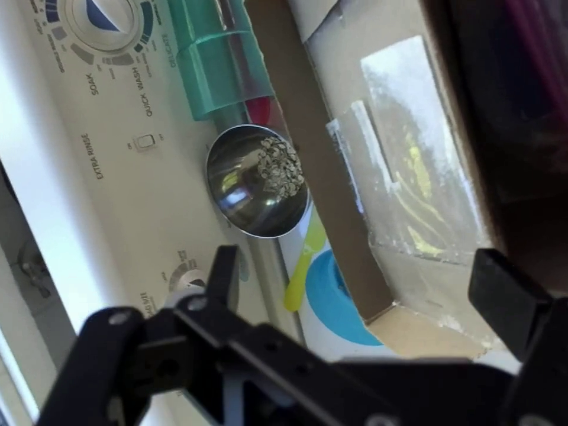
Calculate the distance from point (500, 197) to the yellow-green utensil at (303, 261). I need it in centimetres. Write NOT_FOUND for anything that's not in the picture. 21.9 cm.
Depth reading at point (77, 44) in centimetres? 39.1 cm.
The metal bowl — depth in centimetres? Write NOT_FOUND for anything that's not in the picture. 46.6 cm.
